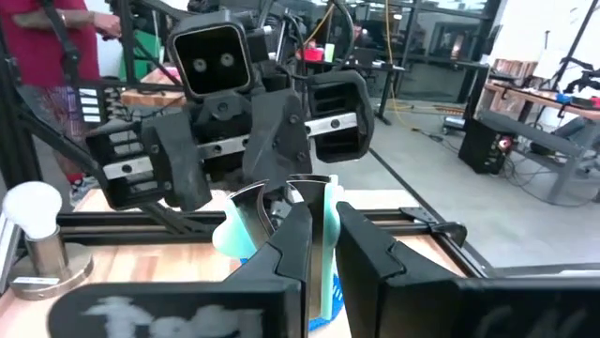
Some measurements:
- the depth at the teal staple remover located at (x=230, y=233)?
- ~126 millimeters
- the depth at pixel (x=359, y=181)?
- ~2734 millimeters
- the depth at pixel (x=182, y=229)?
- ~536 millimeters
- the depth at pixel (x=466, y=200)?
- ~2605 millimeters
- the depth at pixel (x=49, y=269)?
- ~426 millimeters
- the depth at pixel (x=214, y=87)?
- ~196 millimeters
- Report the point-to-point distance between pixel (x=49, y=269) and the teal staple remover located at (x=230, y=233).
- ~456 millimeters
